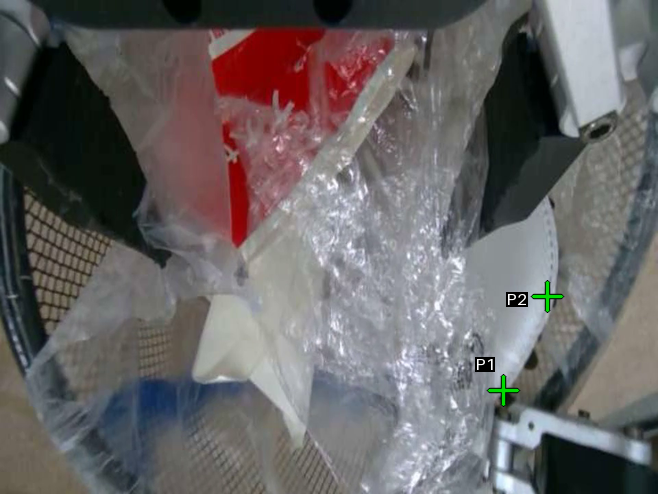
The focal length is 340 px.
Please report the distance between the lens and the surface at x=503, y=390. 15.7cm.
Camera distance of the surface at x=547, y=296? 14.1cm.
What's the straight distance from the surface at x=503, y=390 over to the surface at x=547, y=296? 4.0cm.
